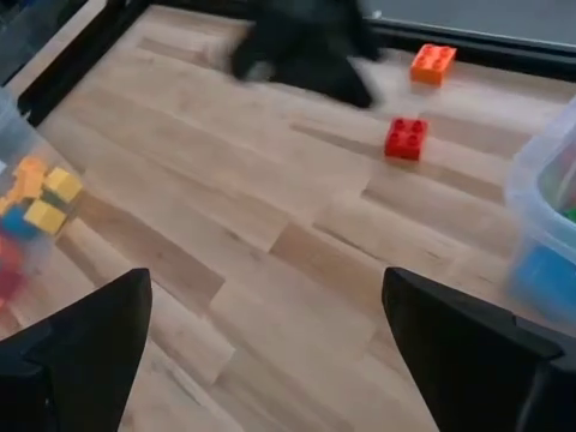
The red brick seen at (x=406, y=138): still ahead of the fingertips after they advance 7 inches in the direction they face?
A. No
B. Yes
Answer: B. Yes
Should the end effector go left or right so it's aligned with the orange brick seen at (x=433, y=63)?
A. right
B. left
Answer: A. right
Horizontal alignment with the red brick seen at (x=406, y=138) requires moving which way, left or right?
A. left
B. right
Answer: B. right
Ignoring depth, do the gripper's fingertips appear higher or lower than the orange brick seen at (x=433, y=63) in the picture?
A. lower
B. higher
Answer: A. lower
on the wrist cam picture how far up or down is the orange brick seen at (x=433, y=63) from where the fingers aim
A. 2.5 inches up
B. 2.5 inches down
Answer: A. 2.5 inches up
